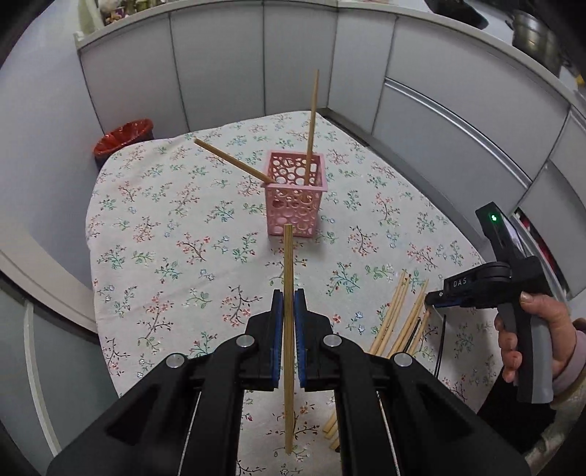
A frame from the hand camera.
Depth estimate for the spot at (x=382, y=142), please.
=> roughly 0.964 metres
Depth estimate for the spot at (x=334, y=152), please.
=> roughly 0.469 metres
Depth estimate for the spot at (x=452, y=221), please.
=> roughly 0.781 metres
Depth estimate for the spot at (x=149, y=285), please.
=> roughly 0.275 metres
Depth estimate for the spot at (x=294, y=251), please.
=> roughly 0.323 metres
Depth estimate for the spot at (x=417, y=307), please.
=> roughly 0.268 metres
